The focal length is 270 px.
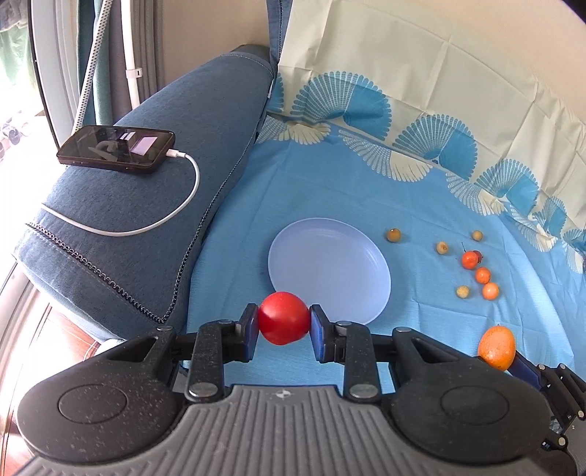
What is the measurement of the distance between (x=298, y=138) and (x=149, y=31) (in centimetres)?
64.6

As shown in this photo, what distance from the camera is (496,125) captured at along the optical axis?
53.0cm

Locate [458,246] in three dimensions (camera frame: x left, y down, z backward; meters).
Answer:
(-0.377, 0.003, -0.510)

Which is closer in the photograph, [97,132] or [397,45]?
[97,132]

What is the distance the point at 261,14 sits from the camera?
1.981 feet

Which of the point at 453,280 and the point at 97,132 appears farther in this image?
the point at 453,280

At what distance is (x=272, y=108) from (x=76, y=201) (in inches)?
20.77

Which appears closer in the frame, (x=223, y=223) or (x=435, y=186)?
(x=223, y=223)

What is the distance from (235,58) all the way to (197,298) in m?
0.562

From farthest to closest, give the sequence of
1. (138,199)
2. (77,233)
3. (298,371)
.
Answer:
(298,371)
(138,199)
(77,233)

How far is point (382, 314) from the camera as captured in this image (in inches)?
15.36

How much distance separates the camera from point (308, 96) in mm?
590

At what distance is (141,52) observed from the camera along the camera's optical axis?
2.031 ft

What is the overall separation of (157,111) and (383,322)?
1.516 ft

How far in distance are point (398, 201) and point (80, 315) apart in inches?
23.26

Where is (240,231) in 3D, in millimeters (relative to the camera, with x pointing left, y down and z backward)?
(70, -20, -417)

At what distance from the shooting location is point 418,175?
2.045 ft

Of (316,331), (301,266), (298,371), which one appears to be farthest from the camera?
(301,266)

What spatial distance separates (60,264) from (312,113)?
62.0 centimetres

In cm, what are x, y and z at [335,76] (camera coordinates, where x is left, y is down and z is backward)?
(-11.9, -40.3, -55.4)

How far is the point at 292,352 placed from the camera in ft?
1.101

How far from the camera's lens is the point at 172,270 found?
308 mm

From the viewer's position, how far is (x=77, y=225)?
0.676 ft
